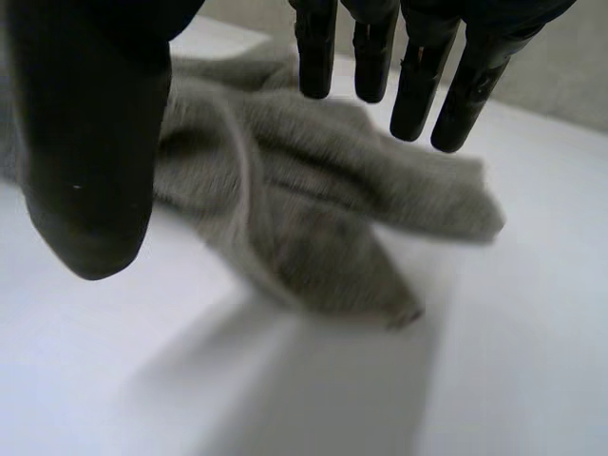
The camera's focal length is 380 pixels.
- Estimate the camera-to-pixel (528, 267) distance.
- Roughly 29.4 cm from the viewpoint.
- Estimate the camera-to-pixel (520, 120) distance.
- Roughly 57.1 cm from the viewpoint.
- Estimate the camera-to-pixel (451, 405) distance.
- Roughly 21.3 cm from the viewpoint.
